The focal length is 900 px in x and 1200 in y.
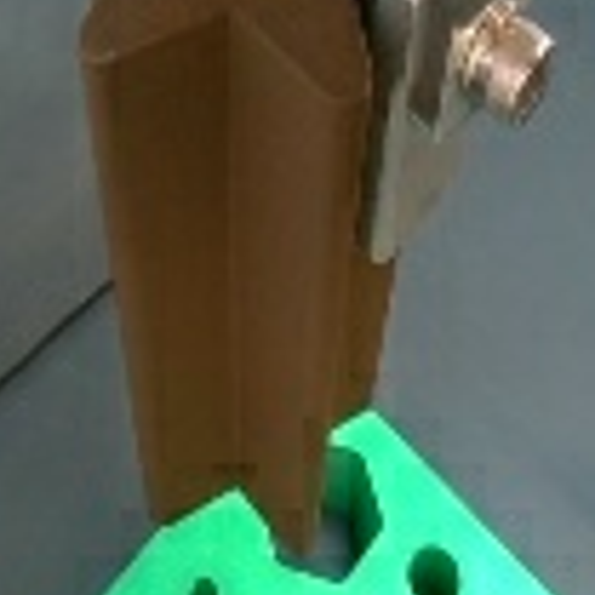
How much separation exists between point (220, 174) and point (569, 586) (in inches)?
13.76

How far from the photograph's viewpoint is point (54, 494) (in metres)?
0.433

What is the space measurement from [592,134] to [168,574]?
1.137ft

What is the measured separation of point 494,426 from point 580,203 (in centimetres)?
13.4

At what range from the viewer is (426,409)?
0.468 m

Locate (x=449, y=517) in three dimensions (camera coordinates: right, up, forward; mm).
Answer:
(64, -70, 388)

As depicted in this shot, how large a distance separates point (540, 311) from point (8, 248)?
0.287 m

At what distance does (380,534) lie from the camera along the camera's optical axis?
1.255ft

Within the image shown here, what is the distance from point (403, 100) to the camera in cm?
12.2

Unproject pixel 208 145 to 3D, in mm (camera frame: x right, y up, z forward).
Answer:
(-13, 16, 126)

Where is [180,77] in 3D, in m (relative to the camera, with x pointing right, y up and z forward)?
(-0.015, 0.022, 0.116)

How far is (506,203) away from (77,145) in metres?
0.249

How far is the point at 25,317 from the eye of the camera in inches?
18.17

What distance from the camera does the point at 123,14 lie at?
11.3 cm

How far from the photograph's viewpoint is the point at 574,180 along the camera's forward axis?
547 mm

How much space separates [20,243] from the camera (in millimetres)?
457

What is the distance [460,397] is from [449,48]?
37.1 cm

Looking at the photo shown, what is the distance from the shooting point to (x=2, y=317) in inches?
17.87
